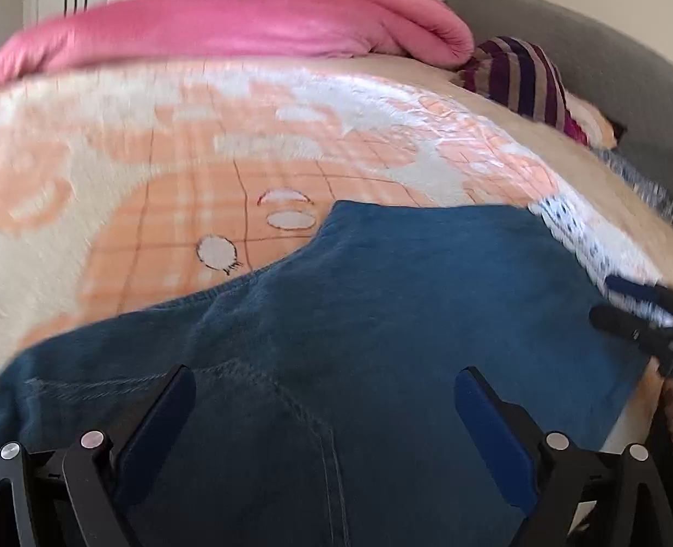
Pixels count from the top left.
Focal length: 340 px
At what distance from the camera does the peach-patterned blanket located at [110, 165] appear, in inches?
9.5 in
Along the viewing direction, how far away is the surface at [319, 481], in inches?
4.6 in
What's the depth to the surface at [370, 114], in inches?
17.3 in
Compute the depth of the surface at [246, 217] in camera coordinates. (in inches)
9.1 in
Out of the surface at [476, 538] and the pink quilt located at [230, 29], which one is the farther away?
the pink quilt located at [230, 29]
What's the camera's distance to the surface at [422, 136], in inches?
16.7 in
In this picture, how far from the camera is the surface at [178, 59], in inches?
21.3 in
